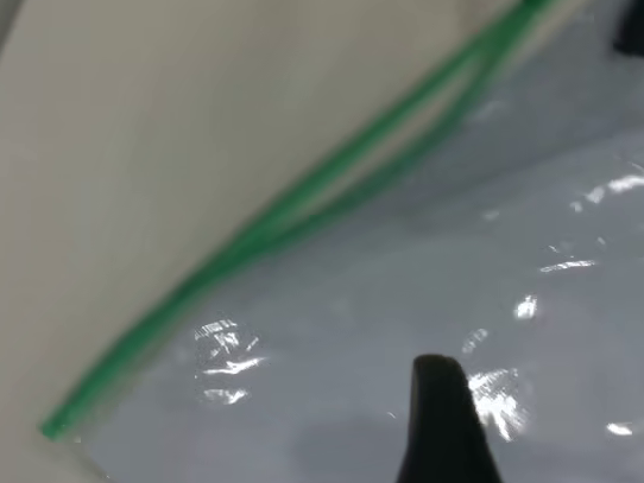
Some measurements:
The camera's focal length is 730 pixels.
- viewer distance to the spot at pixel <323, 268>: 35.3 centimetres
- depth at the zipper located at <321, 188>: 36.5 centimetres
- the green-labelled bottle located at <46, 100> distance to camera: Green-labelled bottle not found
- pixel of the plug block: Not in view
